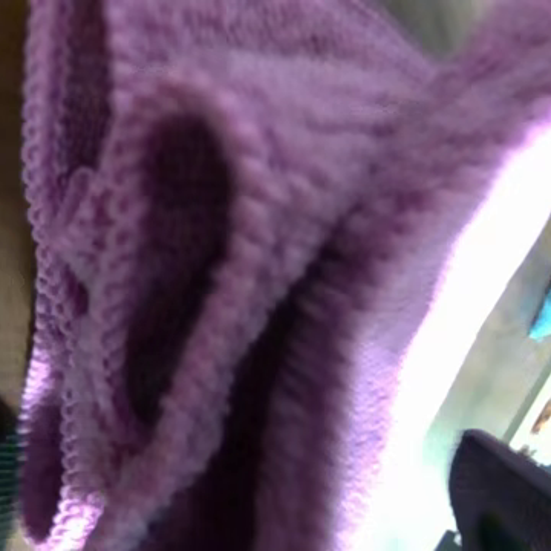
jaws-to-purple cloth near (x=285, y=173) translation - 0.9 cm right / 5.4 cm up / 0.1 cm forward.
